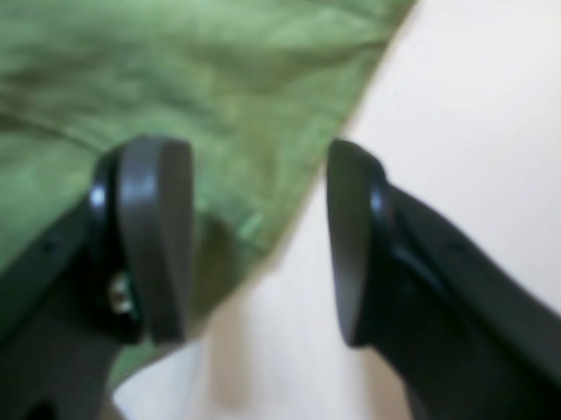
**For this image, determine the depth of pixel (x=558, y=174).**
17.4 centimeters

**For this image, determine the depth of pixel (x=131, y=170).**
8.1 centimeters

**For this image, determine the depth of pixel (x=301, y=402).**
15.0 centimeters

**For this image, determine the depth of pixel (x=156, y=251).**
8.2 centimeters

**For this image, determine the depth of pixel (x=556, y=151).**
17.3 centimeters

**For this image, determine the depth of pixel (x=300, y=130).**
14.2 centimeters

